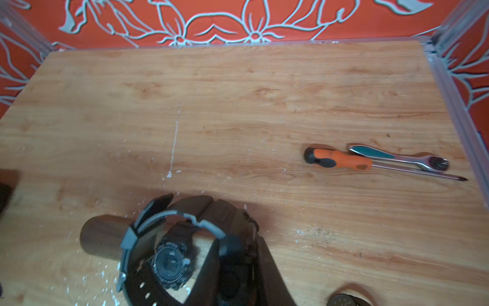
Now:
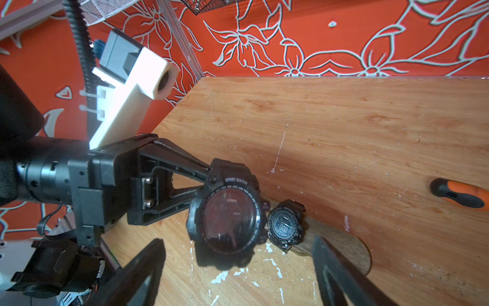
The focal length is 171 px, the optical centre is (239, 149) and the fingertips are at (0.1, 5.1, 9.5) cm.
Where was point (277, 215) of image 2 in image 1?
[162, 253]
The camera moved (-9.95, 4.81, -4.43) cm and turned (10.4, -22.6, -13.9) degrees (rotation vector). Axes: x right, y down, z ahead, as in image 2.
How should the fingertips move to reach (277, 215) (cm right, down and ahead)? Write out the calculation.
In image 1: (162, 253)
Lens distortion: small
With the camera's turn undone = (162, 253) rotated by (-10.4, 22.6, 13.9) degrees = (204, 270)
Disparity in x = 204 - 277 = -73 px
Pixels from centre = 204 - 239 = -35 px
Depth = (focal length * move right - pixels from centre * move ahead) / disparity = (171 * (-9.95) - (-35) * (-4.43)) / (-73) = (-1701.45 - 155.05) / (-73) = -1856.5 / (-73) = 25.4 cm
Right of the camera: about 5.8 cm
Down from the camera: about 9.2 cm
From the fingertips = (right, down, depth) - fingertips = (5.8, 9.2, 25.4) - (0.1, 5.1, 9.5) = (5.7, 4.1, 15.9) cm
Between the fingers? no
